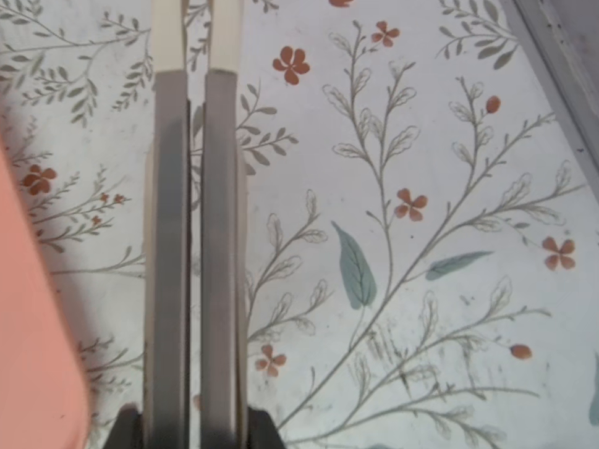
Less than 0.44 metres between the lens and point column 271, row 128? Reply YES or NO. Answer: YES
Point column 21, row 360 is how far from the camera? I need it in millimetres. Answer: 155 millimetres
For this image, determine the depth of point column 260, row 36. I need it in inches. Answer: 8 inches
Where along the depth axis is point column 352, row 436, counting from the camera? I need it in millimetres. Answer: 183 millimetres
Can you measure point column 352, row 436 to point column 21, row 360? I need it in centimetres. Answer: 14 centimetres
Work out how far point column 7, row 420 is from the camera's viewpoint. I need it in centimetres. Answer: 15 centimetres
